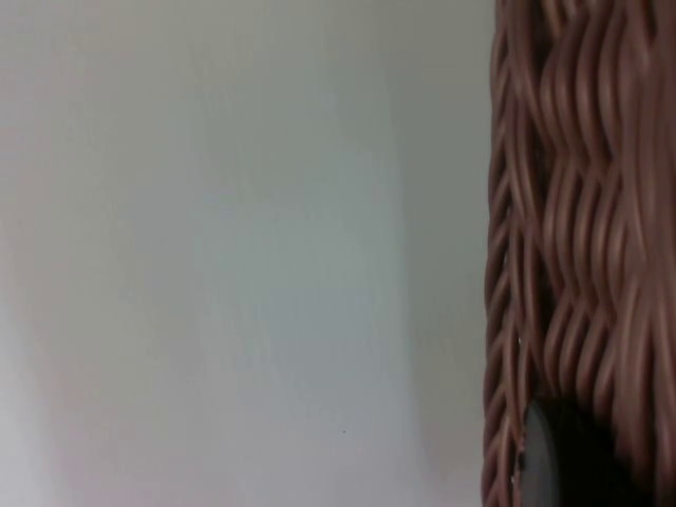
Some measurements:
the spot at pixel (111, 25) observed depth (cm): 21
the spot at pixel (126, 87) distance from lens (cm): 22
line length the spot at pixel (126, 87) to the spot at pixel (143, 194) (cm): 4
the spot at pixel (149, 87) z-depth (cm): 22
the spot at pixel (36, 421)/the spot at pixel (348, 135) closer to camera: spot at pixel (36, 421)
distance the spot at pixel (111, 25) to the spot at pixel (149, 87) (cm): 2
